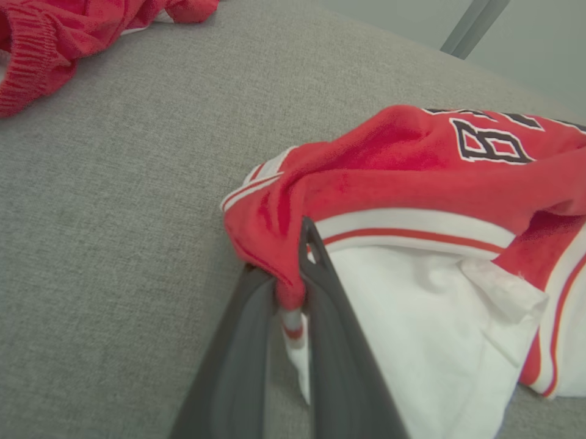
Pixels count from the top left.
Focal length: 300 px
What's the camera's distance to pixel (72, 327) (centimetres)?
10.8 centimetres

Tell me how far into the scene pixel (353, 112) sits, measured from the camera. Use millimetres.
208 millimetres

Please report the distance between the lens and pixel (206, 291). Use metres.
0.127 metres

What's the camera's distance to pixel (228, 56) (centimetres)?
20.5 centimetres

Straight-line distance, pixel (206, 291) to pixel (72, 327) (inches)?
2.0 inches

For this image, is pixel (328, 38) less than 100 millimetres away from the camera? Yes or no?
no

